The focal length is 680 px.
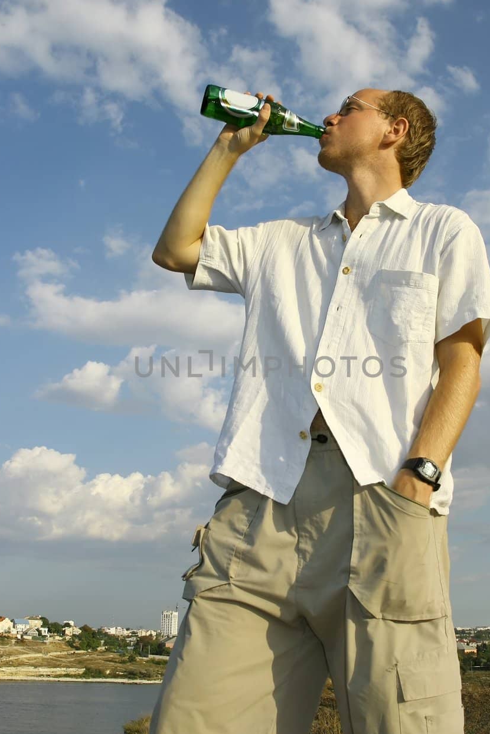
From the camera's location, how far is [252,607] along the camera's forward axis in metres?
1.82

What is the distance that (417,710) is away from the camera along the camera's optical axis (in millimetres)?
1585

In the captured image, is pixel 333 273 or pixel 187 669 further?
pixel 333 273

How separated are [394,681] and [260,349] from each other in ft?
3.42

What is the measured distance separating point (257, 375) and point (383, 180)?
0.88 m

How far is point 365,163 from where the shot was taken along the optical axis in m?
2.47

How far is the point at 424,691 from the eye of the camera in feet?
5.26

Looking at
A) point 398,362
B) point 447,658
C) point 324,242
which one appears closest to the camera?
point 447,658

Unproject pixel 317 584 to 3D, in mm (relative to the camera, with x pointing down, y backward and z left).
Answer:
(567, -1781, -189)

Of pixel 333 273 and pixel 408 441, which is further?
pixel 333 273

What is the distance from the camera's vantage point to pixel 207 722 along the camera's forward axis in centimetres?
170

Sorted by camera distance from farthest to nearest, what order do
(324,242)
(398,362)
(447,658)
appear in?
1. (324,242)
2. (398,362)
3. (447,658)

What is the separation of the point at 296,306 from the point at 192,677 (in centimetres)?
113

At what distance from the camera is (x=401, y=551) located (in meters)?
1.67

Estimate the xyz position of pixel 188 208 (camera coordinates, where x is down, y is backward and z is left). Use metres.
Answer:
(-0.56, -2.41, 0.20)

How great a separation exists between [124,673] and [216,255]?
80315 mm

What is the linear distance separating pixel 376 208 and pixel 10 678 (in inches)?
3269

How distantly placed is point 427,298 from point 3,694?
195ft

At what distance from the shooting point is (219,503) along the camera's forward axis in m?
2.04

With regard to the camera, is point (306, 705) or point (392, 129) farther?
point (392, 129)

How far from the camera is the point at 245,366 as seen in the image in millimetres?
2202

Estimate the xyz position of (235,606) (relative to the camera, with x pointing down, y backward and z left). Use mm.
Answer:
(637, -1825, 24)

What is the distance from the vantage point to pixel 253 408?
209 centimetres
